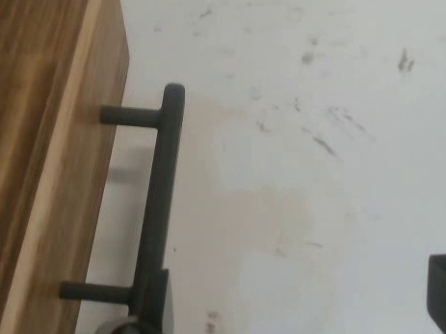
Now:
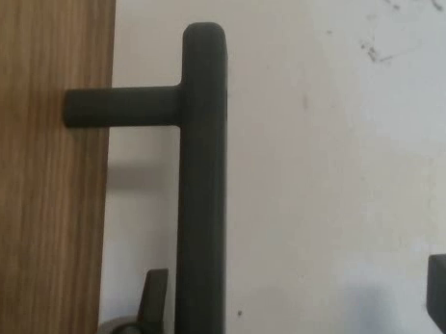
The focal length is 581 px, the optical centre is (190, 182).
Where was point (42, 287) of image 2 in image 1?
[80, 188]
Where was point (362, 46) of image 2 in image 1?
[257, 123]
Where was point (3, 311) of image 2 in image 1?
[70, 177]
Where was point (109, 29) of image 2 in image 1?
[120, 96]
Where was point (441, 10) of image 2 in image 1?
[299, 111]
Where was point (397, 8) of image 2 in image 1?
[277, 107]
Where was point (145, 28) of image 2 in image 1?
[139, 101]
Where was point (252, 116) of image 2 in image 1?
[194, 152]
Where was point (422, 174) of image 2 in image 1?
[282, 188]
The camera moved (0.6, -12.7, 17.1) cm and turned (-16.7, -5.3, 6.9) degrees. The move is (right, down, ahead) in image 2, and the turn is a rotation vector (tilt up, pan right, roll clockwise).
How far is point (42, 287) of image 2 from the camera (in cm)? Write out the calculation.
Match in image 1: (80, 188)
Lens distortion: small
Without the rotation = (80, 188) rotated by (16.7, 5.3, -6.9) degrees = (123, 26)
Shift in y = 26 − 287 = -261 px
Pixels from centre = 26 − 182 = -156 px
Depth = (focal length × move down − pixels from centre × move ahead) / shift = (581 × (-12.7) − (-156) × 17.1) / (-261) = (-7378.7 − (-2667.6)) / (-261) = -4711.1 / (-261) = 18.1 cm
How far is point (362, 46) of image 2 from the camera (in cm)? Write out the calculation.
Match in image 1: (257, 123)
Lens distortion: small
Without the rotation = (257, 123) rotated by (16.7, 5.3, -6.9) degrees = (301, -73)
Shift in y = -73 − 46 = -119 px
Pixels from centre = -73 − 182 = -255 px
Depth = (focal length × move down − pixels from centre × move ahead) / shift = (581 × (-12.7) − (-255) × 17.1) / (-119) = (-7378.7 − (-4360.5)) / (-119) = -3018.2 / (-119) = 25.4 cm
